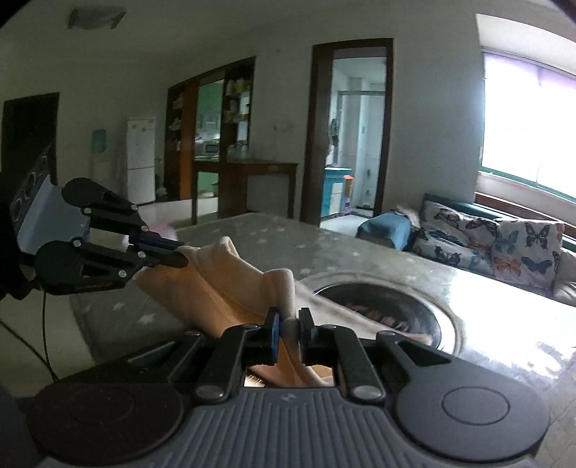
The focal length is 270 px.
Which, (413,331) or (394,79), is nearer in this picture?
(413,331)

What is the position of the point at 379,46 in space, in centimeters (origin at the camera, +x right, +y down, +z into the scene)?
(79.1, -182.0, 174.9)

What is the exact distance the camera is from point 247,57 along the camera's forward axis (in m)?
2.67

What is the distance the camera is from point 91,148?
3.15 meters

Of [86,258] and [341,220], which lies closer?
[86,258]

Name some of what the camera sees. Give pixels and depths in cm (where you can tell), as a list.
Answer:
- doorway (351, 125): 415.3 cm
- peach garment (224, 288)

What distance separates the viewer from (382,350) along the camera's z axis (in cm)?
8.4

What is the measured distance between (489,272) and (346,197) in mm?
2834

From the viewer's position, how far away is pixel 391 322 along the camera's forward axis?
40.6 cm

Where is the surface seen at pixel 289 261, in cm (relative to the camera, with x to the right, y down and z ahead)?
(-0.1, 2.1, 59.8)

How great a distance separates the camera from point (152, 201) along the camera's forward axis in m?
3.96

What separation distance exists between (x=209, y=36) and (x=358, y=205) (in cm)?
379.7

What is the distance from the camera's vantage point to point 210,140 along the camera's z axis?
4788 mm

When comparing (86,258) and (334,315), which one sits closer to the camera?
(86,258)

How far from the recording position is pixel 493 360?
293mm

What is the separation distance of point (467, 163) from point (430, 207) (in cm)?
50.8

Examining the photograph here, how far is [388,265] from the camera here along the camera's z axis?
61.5cm

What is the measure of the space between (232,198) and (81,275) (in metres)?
3.08
